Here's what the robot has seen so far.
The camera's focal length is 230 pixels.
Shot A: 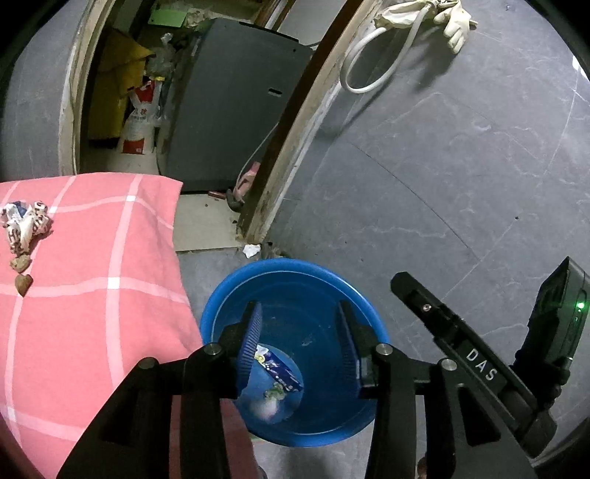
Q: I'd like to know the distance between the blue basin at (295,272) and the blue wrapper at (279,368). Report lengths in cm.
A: 26.1 cm
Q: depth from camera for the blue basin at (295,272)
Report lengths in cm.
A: 35.7 cm
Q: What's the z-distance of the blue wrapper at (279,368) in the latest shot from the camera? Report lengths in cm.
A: 46.4 cm
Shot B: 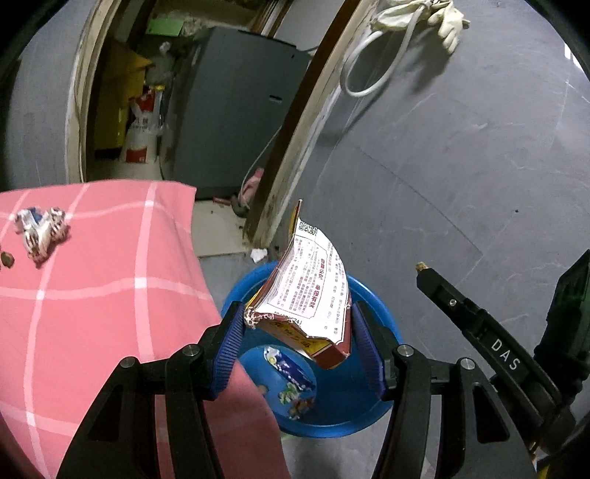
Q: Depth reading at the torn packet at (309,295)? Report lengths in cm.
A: 10.9 cm
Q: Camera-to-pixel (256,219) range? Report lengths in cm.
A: 94.1 cm
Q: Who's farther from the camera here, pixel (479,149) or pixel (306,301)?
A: Pixel (479,149)
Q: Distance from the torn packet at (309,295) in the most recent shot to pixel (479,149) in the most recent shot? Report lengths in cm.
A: 58.1 cm
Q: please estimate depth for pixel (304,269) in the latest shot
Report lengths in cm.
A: 11.4 cm
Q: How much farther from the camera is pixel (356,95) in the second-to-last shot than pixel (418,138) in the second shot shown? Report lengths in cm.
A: 10.4 cm
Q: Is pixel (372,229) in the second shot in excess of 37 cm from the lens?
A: Yep
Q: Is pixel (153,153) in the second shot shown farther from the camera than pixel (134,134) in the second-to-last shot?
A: Yep
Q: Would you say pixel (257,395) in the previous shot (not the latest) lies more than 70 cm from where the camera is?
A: Nope
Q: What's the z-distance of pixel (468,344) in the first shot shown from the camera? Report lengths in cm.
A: 8.1 cm
